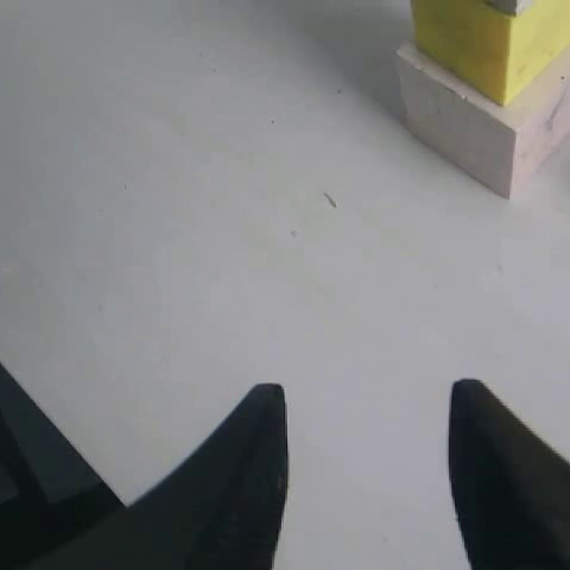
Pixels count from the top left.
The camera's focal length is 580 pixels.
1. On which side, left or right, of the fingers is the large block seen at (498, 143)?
right
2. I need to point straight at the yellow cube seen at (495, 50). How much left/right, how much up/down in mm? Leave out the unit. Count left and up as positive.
[-60, 70]
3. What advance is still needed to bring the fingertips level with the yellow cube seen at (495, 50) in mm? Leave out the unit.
172
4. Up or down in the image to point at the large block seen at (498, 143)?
up
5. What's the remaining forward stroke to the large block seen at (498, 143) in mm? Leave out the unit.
207
